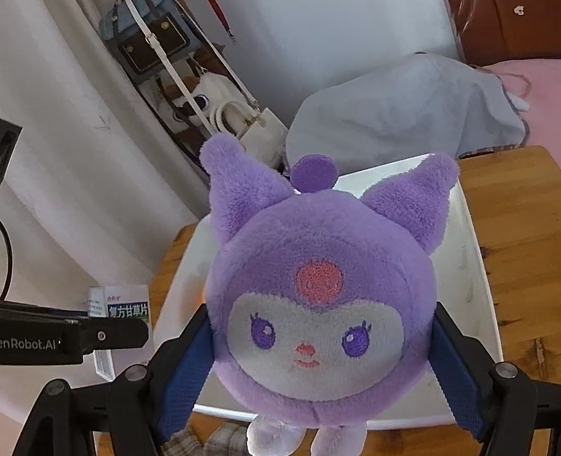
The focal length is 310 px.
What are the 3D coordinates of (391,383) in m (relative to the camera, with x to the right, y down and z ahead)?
(0.035, 0.052, 0.089)

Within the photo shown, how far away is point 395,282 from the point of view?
85 mm

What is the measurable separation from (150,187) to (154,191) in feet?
0.040

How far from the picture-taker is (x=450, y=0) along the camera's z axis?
56.7 cm

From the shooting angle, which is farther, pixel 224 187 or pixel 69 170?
pixel 69 170

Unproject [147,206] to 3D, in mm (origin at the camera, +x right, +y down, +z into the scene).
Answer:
(-267, -41, 585)

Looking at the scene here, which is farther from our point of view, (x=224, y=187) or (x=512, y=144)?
(x=512, y=144)

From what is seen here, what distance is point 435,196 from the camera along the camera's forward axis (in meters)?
0.097

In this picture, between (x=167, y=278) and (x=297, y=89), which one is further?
(x=297, y=89)

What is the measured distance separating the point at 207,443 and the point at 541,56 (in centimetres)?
109.0

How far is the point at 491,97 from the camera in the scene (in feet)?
1.564

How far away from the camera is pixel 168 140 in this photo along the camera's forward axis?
0.702m

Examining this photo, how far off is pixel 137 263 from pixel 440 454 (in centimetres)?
57.0

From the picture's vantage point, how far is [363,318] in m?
0.084

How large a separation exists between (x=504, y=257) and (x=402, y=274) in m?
0.246

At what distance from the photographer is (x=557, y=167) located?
0.269m

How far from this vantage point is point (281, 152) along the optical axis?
796mm

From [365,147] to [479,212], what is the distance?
1.210ft

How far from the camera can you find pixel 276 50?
2.859 ft

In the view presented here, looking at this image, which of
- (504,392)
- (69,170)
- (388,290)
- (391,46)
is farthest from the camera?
(391,46)

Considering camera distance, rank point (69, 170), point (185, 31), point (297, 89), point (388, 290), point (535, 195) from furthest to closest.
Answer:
1. point (297, 89)
2. point (185, 31)
3. point (69, 170)
4. point (535, 195)
5. point (388, 290)

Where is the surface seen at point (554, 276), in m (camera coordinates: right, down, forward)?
(0.252, 0.049, 0.205)

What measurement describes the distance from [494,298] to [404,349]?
214 mm
